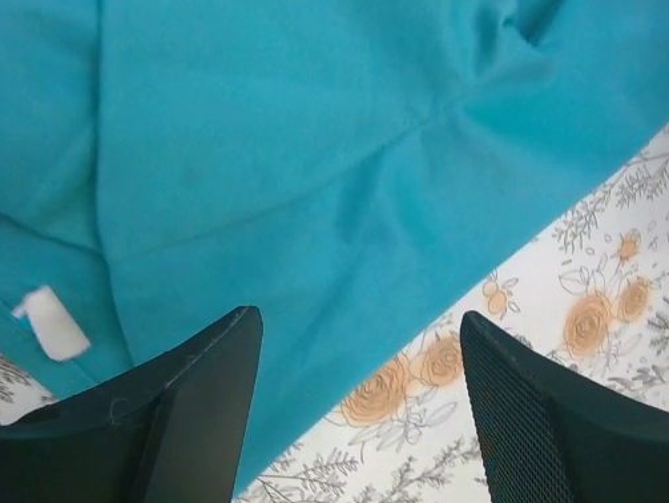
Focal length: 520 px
Pixel (410,370) appears at a camera distance of 25.7 cm.
Pixel (329,498) appears at a camera distance of 25.3 cm.
Pixel (326,168) appears at a camera distance of 19.4 cm.
Pixel (496,1) appears at a camera distance of 20.7 cm.
Pixel (108,489) appears at a camera distance of 6.4 cm.
Pixel (343,1) appears at a camera distance of 18.8 cm.
In camera coordinates, pixel (528,421) has a depth of 8.4 cm.
